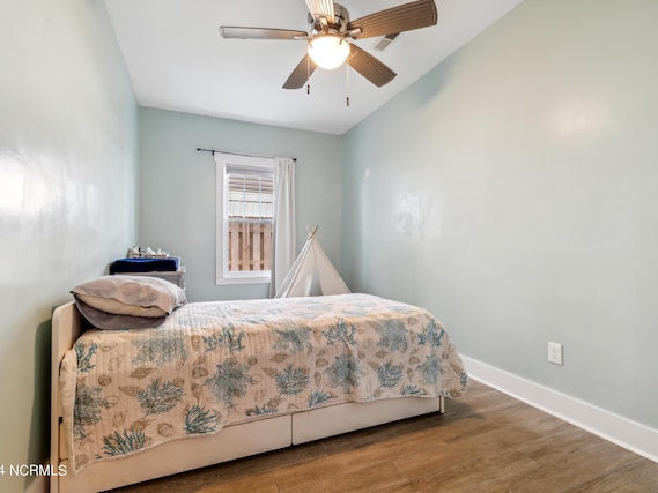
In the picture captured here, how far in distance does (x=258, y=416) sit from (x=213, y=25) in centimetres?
263

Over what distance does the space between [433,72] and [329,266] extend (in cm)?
214

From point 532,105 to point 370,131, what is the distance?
6.70ft

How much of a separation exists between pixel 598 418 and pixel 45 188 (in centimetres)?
287

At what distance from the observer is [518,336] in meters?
2.15

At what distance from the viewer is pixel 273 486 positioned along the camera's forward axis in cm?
133

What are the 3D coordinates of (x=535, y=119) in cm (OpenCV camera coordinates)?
(134, -82, 204)

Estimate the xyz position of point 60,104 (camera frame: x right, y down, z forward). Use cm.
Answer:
(-118, -63, 142)

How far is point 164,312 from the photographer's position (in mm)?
1491

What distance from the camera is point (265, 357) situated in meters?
1.52

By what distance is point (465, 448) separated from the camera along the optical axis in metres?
1.58

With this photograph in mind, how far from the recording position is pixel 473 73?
2473 mm

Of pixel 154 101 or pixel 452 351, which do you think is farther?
pixel 154 101

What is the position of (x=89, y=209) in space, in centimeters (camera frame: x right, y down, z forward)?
(-139, -21, 186)

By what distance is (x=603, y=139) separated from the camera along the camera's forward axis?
1695 millimetres

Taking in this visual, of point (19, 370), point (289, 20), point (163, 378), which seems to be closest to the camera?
point (19, 370)

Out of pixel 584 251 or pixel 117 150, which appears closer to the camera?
pixel 584 251

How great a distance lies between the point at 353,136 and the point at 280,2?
7.40ft

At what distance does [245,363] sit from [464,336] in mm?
1864

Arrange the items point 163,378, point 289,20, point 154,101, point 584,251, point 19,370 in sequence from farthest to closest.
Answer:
point 154,101
point 289,20
point 584,251
point 163,378
point 19,370

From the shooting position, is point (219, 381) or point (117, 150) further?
point (117, 150)

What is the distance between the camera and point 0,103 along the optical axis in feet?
3.18

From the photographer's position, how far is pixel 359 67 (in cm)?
221
